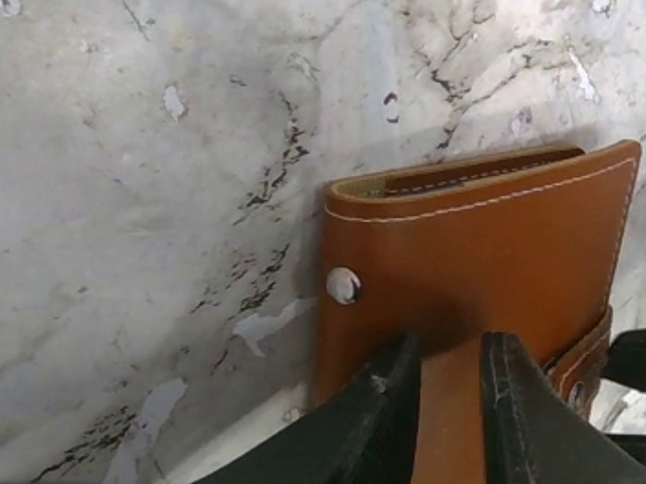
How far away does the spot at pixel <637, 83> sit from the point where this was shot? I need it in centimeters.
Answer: 18.5 cm
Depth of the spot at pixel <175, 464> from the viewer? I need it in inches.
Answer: 5.6 in
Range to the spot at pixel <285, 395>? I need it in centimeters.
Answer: 15.2 cm
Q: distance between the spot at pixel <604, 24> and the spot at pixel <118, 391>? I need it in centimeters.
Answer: 12.2 cm
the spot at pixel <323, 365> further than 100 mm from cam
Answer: Yes
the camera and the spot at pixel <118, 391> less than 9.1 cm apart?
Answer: No
